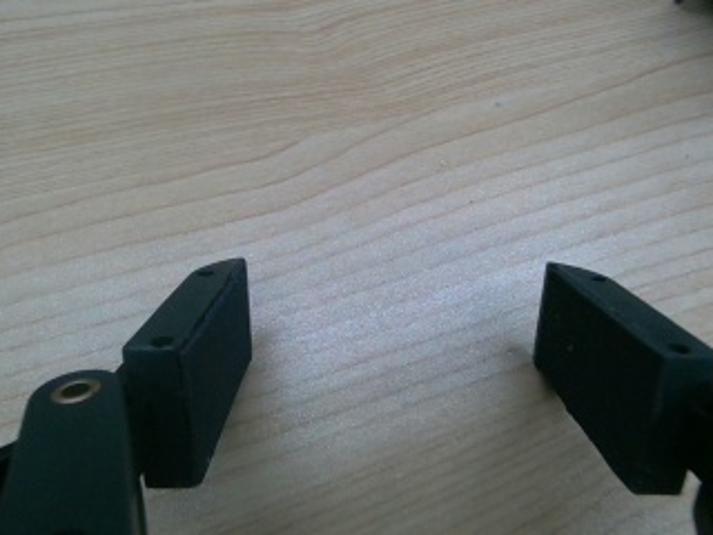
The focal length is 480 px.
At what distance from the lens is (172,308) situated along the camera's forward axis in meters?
0.075

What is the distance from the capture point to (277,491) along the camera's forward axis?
0.095 meters

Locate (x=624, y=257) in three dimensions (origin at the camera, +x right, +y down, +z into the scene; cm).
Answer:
(6.8, -0.3, 12.4)

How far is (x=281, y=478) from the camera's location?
9.6cm

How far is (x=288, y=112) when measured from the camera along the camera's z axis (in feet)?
0.475

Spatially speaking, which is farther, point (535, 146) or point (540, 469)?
point (535, 146)

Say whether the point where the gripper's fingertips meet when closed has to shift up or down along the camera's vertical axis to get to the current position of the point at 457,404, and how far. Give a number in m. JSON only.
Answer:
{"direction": "down", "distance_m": 0.023}

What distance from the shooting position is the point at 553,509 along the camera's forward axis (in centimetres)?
9.5

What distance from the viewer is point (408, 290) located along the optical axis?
0.117 meters

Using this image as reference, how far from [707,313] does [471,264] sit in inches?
2.25

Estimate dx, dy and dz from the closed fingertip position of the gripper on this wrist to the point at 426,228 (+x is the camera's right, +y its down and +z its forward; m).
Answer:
(0.010, -0.017, 0.014)

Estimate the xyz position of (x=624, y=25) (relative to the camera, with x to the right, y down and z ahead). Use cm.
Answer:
(9.4, -8.5, 17.0)

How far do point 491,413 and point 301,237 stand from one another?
6.1 centimetres

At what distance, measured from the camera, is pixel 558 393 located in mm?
98

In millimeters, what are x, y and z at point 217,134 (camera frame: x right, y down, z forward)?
(-41, -39, 140)

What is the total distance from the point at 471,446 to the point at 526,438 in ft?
0.040

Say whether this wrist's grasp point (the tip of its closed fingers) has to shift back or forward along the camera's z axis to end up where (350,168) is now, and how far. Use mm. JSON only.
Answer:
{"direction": "forward", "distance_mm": 22}

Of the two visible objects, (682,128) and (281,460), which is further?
(682,128)

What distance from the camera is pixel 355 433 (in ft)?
0.330

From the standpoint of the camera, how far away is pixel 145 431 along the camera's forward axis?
67 millimetres

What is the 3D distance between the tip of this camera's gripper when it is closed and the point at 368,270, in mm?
10

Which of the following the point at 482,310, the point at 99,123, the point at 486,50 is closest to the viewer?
the point at 482,310

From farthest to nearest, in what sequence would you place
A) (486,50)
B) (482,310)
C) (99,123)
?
(486,50)
(99,123)
(482,310)

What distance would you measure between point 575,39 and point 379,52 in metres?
0.068

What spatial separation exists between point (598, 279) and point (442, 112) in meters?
0.080

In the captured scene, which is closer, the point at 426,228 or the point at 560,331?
the point at 560,331

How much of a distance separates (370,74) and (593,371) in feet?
0.376
